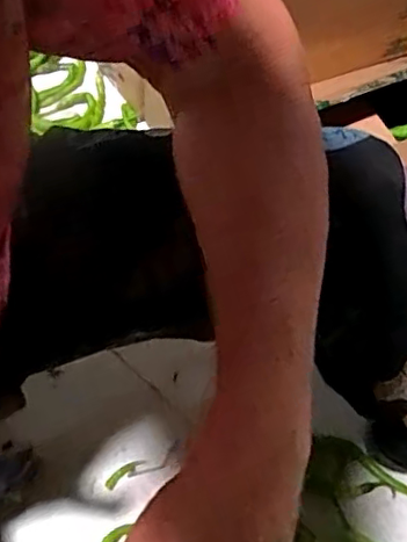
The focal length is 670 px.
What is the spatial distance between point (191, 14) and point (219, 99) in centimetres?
4.4

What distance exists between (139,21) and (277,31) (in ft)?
0.248

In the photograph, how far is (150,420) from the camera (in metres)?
0.744

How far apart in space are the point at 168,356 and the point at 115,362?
0.060 metres

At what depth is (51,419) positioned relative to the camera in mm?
743

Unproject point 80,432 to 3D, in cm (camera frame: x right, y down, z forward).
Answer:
(-13.0, 16.6, 73.9)

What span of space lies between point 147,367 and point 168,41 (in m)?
0.507

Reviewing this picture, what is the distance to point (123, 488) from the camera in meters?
0.706

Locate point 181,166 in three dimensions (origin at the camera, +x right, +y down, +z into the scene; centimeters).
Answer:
(-1.2, -5.8, 36.0)

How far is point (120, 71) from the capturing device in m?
0.899

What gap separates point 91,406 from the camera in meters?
0.751

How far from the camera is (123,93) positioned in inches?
36.08

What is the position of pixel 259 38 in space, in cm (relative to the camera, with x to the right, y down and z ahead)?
(2.9, -11.9, 32.7)

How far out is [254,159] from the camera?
1.046 feet

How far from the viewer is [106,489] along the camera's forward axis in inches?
27.75

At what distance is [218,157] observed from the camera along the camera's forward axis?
325 mm
